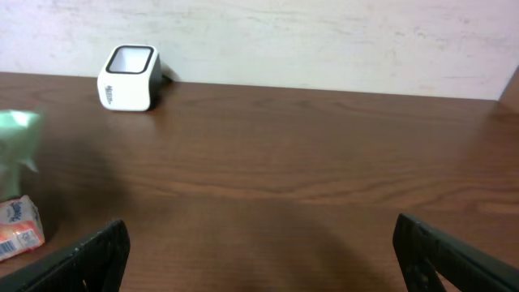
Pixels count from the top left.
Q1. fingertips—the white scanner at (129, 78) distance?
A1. 42.7 centimeters

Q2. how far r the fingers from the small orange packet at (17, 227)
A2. 26.1 centimeters

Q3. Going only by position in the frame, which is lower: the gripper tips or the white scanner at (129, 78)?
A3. the gripper tips

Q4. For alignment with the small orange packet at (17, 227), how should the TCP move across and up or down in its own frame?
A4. left by 21.7 centimeters and down by 9.4 centimeters

